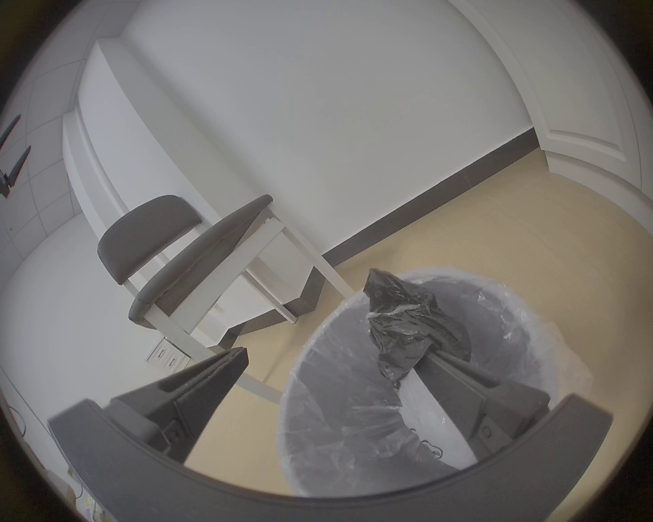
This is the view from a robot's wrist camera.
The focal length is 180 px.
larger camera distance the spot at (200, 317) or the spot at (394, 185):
the spot at (394, 185)
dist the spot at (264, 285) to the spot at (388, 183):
67.3 centimetres
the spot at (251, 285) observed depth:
70.2 centimetres
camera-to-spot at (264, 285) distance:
72.4 centimetres
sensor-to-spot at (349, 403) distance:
18.6 centimetres
